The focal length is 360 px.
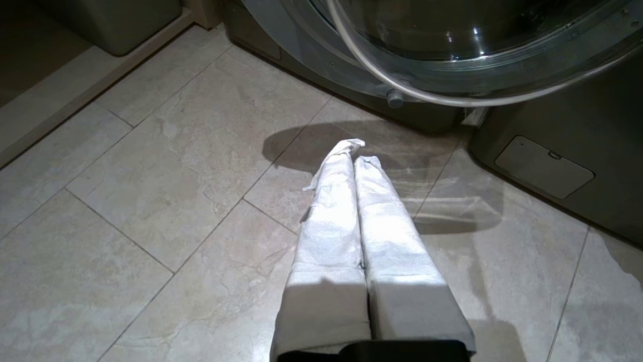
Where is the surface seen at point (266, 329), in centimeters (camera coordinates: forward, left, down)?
(67.4, 10.2, 27.7)

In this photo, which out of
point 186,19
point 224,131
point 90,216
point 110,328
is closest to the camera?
point 110,328

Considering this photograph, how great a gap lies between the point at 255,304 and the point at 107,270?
30.3 cm

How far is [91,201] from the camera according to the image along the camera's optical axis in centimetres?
78.4

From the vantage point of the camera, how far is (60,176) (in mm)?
811

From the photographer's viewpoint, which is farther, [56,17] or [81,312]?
[56,17]

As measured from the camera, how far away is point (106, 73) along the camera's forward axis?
924mm

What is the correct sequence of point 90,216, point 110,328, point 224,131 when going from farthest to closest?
point 224,131
point 90,216
point 110,328

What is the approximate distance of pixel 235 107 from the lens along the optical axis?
936 mm

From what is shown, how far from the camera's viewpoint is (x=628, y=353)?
0.68 meters

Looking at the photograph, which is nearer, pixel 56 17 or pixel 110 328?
pixel 110 328

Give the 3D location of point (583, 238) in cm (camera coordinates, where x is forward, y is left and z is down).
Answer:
(79.6, -57.4, 12.6)

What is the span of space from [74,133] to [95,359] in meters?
0.53

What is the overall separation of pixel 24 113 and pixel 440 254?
1.00 m

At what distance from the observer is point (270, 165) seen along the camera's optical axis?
0.85 metres

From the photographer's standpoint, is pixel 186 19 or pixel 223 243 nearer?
pixel 223 243

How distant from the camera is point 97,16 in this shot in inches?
33.26

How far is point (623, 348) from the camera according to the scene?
0.69m

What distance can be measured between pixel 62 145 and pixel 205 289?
19.93 inches

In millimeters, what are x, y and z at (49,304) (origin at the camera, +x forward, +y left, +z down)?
(677, 510, 233)

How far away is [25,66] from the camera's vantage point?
36.13 inches

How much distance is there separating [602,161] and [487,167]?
0.776 ft

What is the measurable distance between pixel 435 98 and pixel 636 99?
0.40 m
